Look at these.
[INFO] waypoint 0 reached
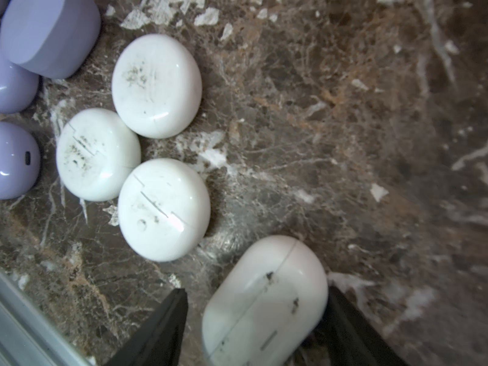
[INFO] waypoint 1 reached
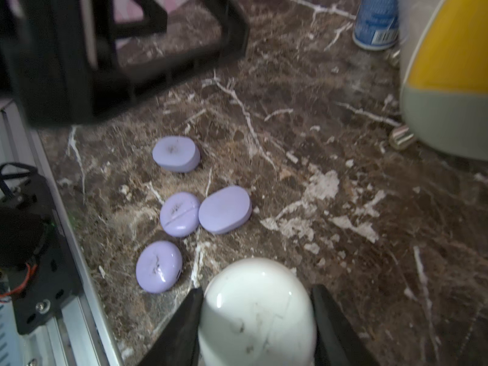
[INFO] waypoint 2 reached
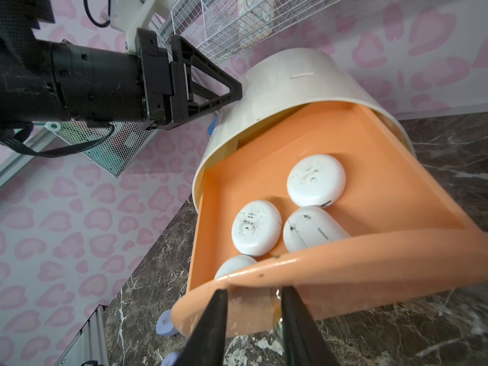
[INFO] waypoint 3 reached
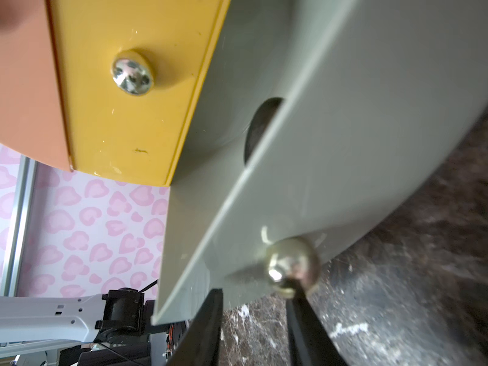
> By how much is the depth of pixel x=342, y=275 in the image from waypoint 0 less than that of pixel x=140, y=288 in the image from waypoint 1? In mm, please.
139 mm.
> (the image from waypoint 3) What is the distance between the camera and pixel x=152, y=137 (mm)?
169 mm.
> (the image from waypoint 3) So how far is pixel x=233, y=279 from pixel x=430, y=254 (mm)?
94 mm.
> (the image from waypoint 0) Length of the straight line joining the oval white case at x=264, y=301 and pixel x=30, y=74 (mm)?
201 mm.
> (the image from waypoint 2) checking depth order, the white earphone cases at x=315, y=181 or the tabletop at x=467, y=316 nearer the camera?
The white earphone cases.
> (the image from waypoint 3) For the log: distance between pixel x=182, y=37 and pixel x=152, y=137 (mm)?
76 mm.
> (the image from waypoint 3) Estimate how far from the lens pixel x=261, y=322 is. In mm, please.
198 mm.
